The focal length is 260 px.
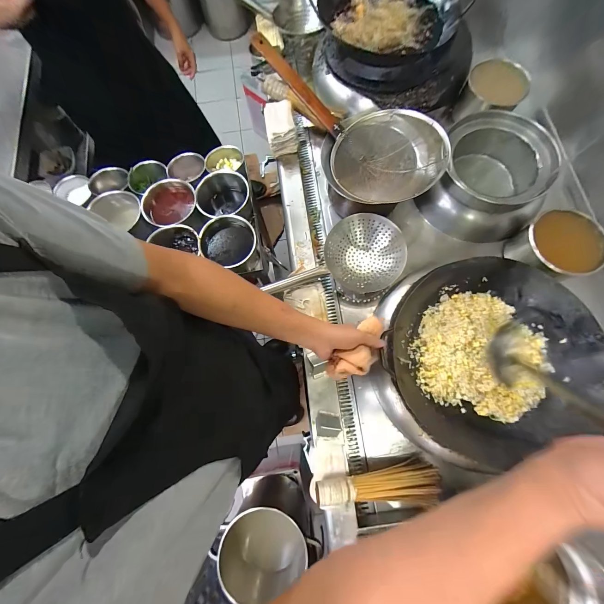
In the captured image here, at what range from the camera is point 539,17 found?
900mm

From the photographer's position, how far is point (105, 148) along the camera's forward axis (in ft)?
3.87

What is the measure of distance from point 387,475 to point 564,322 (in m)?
0.53

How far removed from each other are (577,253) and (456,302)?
14.71 inches

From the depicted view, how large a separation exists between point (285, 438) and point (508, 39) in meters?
1.91

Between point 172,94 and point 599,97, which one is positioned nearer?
point 599,97

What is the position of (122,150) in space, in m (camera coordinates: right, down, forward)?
(-0.812, -0.685, 1.186)

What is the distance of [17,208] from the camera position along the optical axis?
0.19m

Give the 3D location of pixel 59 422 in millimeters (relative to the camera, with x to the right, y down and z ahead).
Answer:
(-148, 74, 160)

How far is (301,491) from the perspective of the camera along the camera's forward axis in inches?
38.90

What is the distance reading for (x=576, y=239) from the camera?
2.221 feet

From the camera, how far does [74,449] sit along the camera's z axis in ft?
0.54

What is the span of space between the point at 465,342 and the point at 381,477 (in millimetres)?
374

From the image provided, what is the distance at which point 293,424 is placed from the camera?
1315 millimetres

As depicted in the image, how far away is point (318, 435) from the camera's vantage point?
0.66 m

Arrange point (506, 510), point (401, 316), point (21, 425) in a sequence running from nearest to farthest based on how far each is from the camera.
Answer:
point (21, 425) < point (506, 510) < point (401, 316)

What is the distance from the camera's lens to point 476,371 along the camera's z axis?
615 mm

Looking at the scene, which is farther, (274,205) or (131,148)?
(274,205)

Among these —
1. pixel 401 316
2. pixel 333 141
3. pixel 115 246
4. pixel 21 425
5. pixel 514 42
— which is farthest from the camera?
pixel 514 42

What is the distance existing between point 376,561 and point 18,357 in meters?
0.30

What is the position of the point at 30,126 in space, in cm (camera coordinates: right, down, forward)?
(-111.8, -72.4, 108.0)

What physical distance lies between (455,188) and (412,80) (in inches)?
14.17

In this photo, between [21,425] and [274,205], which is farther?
[274,205]
